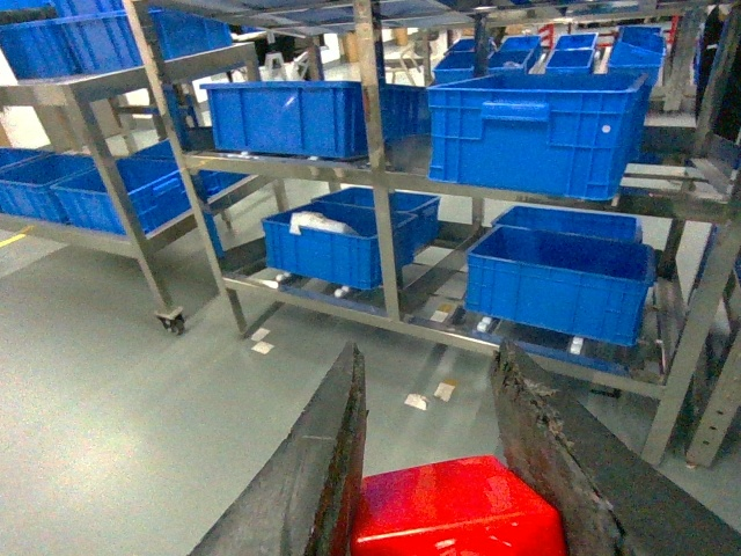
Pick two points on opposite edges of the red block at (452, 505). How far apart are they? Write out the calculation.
True size ≈ 3.1 cm
Endpoints: (359, 505), (551, 505)
Size in pixels = 551 - 359 = 192 px
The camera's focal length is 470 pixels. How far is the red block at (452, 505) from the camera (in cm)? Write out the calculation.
Distance = focal length * true size / size in pixels = 470 * 3.1 / 192 = 7.6 cm
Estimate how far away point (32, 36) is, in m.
1.646
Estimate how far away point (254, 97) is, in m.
1.202
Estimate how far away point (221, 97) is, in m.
1.256
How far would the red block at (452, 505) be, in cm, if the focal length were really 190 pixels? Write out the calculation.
Distance = focal length * true size / size in pixels = 190 * 3.1 / 192 = 3.1 cm
